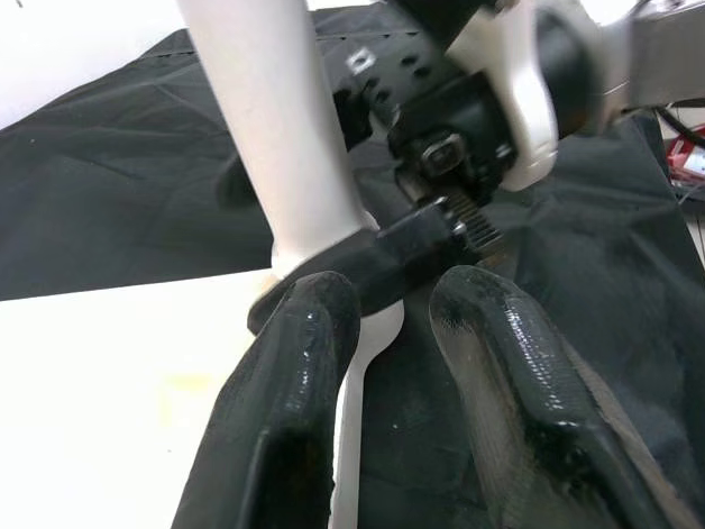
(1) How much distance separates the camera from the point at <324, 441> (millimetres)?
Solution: The camera is 63 mm from the point at <324, 441>.
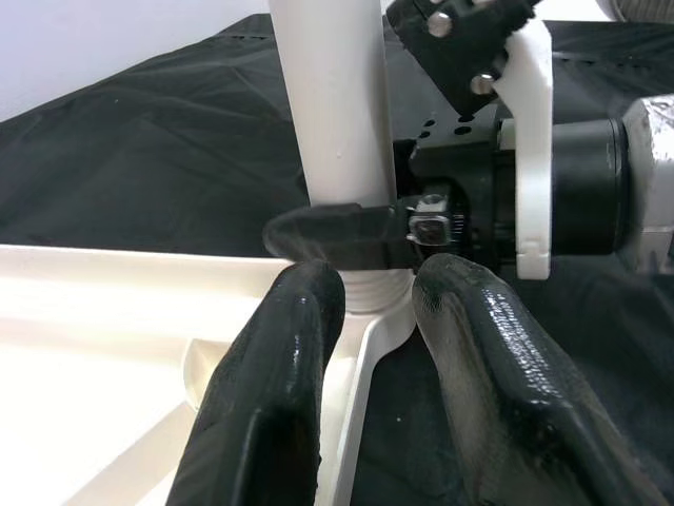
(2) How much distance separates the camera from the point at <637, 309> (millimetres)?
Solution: The camera is 216 mm from the point at <637, 309>.
